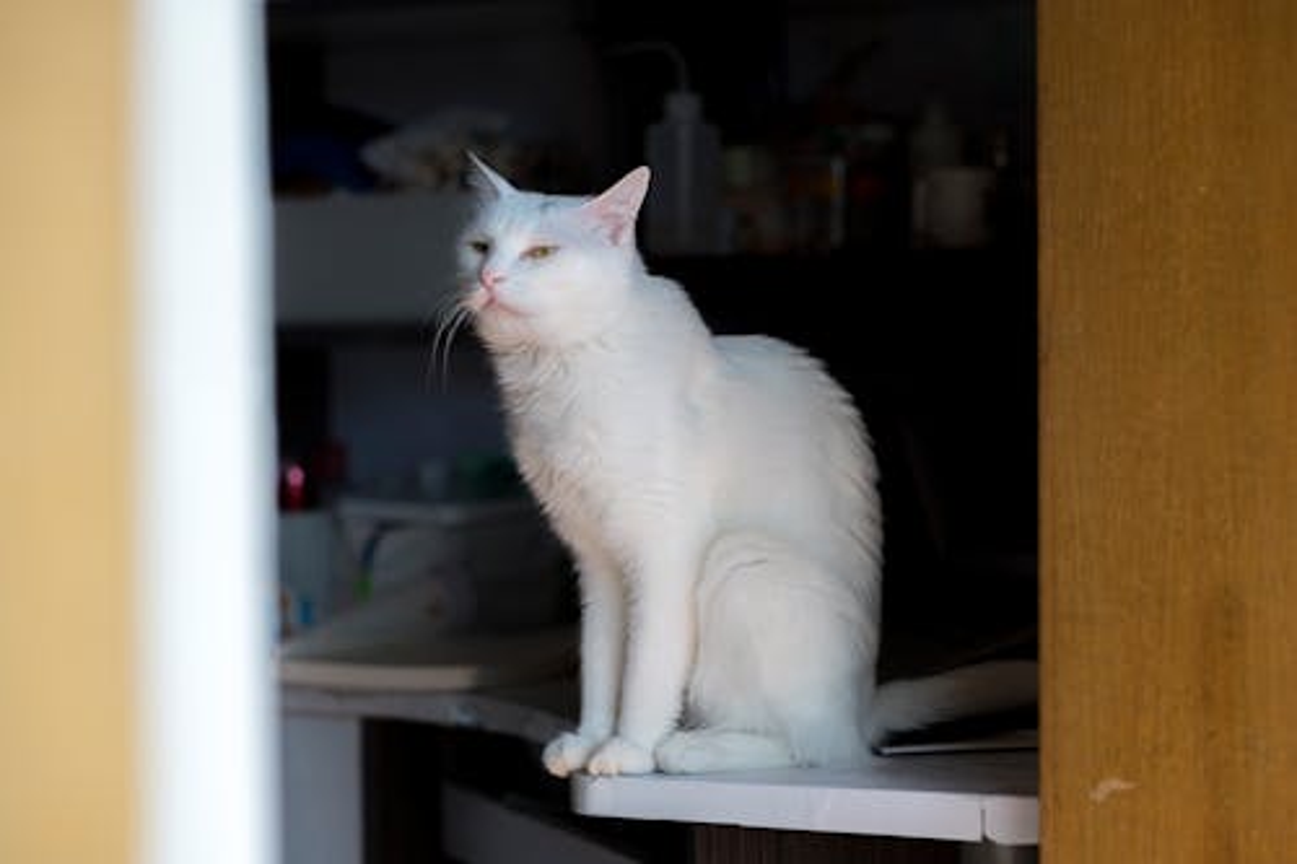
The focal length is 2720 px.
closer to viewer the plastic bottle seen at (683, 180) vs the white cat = the white cat
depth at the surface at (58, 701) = 134 cm
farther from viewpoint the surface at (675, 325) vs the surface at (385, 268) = the surface at (385, 268)
